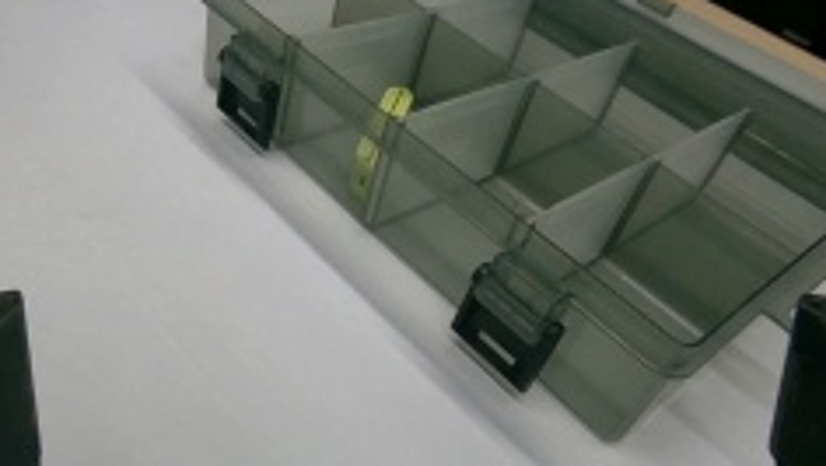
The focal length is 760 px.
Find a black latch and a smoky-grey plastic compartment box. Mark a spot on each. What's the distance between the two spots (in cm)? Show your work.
Black latch: at (250, 89), depth ~ 24.6 cm
Smoky-grey plastic compartment box: at (404, 36), depth ~ 26.8 cm
Difference in the image plane ~ 5.7 cm
Depth difference = 26.8 - 24.6 = 2.2 cm
Straight-line distance = sqrt(difference in the image plane**2 + depth difference**2) = sqrt(5.7**2 + 2.2**2) = 6.1 cm
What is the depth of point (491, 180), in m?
0.272
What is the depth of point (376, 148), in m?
0.222
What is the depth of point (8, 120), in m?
0.248
